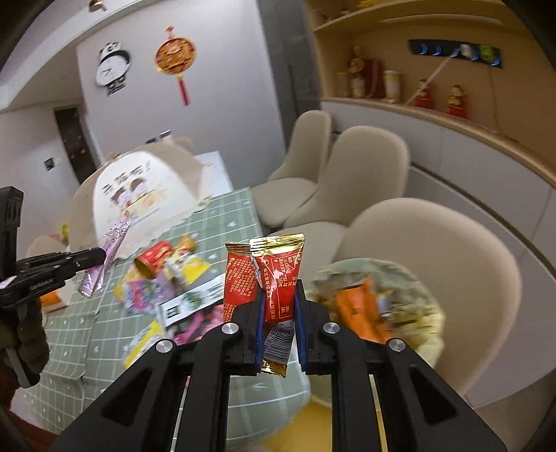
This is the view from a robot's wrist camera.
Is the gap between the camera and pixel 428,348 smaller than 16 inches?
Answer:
yes
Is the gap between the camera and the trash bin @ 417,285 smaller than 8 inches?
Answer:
no
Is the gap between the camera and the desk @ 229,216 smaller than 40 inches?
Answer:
yes
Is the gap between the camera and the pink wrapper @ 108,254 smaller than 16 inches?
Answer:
yes
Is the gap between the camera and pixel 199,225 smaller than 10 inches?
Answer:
no
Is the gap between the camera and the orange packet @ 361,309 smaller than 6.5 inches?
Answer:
no
